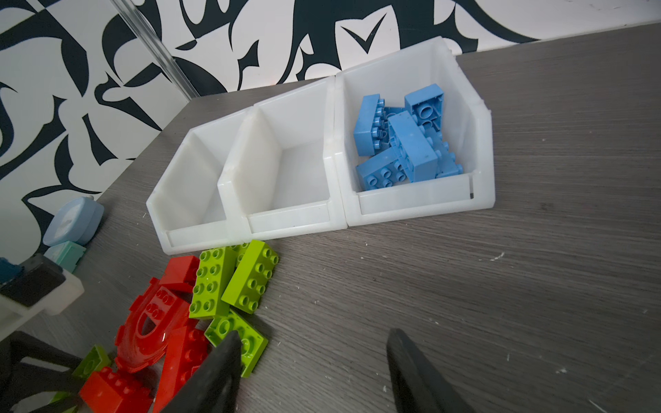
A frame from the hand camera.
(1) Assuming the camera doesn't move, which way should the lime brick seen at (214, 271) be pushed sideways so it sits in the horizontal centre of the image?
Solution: Right.
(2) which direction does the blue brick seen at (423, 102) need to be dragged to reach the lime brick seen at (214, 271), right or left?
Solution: Left.
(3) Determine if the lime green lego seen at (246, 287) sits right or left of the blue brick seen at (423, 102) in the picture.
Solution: Left.
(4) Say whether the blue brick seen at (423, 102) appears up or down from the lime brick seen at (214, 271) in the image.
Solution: Up.
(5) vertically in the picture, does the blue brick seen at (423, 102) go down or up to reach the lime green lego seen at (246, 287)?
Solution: Down.
